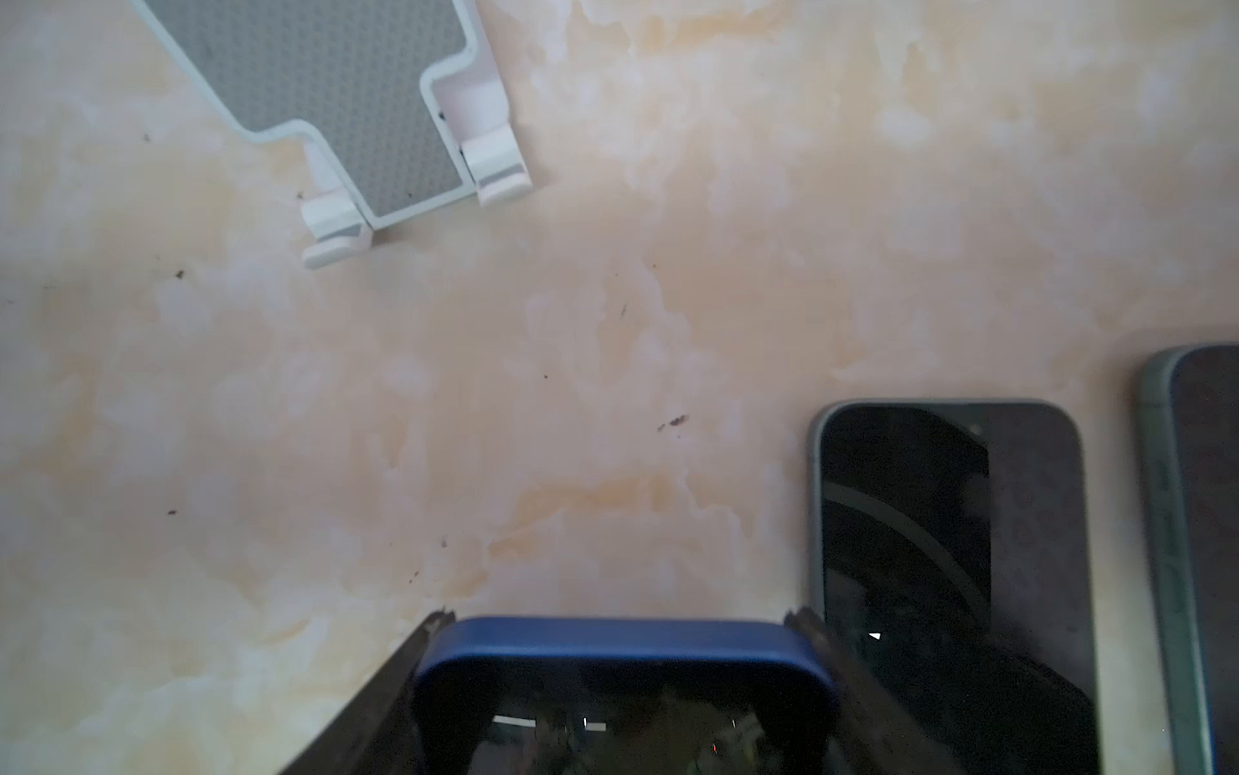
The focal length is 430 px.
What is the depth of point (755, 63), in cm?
14.2
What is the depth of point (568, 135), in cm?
14.3
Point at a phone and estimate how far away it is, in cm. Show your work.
Pixel: (948, 531)
Edges: (811, 595), (1089, 581)
Span in the image = sqrt((1089 - 811)^2 + (595 - 581)^2) = 278 px
Physical span: about 7.3 cm
Distance from the camera = focal length * physical span / span in the image = 430 * 7.3 / 278 = 11.3 cm
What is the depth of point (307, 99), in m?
0.107
